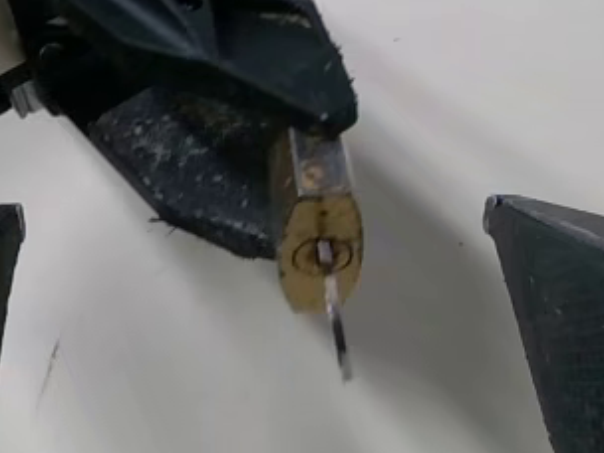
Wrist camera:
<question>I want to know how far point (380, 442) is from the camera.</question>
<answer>about 183 mm</answer>
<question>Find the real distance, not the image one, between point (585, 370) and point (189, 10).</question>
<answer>about 65 mm</answer>
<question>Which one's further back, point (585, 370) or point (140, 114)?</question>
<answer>point (140, 114)</answer>
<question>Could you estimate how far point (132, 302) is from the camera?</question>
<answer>about 226 mm</answer>
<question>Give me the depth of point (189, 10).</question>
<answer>about 106 mm</answer>
